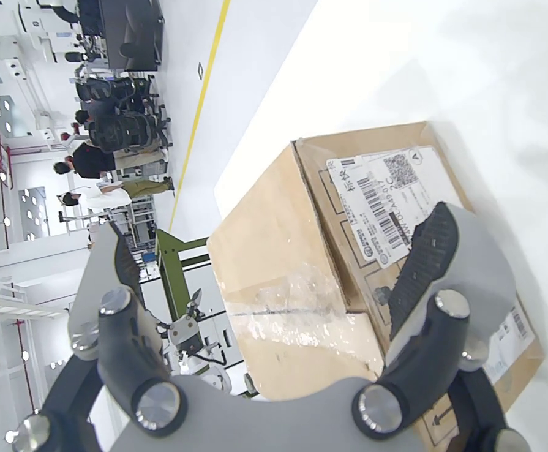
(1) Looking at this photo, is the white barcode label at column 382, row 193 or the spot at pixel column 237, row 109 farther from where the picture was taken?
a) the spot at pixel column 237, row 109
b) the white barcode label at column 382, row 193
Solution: a
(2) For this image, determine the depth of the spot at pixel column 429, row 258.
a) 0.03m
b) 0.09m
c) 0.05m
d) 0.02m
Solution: b
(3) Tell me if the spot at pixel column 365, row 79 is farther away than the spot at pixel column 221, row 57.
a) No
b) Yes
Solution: a
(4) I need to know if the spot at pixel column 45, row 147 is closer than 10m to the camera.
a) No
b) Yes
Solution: b
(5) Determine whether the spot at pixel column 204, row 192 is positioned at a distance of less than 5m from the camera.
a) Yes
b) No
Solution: a
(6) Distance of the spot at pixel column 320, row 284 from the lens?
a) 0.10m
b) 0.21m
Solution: b
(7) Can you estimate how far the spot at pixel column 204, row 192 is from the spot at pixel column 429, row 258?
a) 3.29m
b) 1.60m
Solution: a
